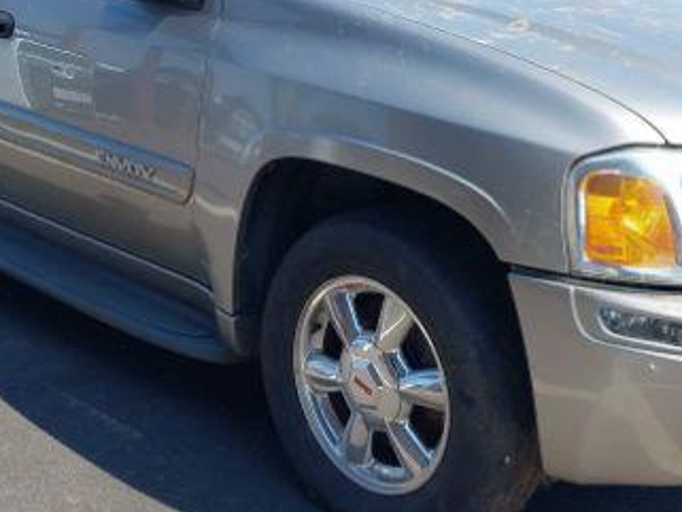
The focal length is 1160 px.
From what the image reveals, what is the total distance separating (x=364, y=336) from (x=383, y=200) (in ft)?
1.13

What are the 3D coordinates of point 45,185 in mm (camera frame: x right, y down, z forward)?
(-977, -233, 3843)

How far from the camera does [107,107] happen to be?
3.42m

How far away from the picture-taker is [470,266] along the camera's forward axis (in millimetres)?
2651

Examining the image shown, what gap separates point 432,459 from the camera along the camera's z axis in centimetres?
279

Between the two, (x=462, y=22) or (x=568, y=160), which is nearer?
(x=568, y=160)

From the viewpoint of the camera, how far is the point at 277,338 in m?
3.07

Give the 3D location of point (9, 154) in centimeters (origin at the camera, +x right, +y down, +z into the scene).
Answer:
(-113, -35, 395)

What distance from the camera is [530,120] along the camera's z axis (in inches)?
96.1

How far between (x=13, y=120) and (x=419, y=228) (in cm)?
174

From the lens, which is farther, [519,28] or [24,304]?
[24,304]

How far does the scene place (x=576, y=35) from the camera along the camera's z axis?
2.82 meters

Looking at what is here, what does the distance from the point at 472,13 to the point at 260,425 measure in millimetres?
1453

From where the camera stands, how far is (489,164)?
2.46 metres

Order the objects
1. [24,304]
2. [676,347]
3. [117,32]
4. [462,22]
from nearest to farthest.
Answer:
[676,347]
[462,22]
[117,32]
[24,304]

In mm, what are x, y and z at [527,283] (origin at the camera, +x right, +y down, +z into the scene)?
(396, 58, 2445)

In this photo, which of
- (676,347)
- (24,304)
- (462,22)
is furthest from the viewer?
(24,304)

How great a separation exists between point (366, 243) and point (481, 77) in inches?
19.1

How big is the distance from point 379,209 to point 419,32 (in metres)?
0.44

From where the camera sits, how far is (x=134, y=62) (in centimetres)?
330

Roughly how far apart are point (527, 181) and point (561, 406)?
0.49 meters

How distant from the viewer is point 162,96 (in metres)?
3.23

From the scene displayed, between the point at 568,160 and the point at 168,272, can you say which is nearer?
the point at 568,160
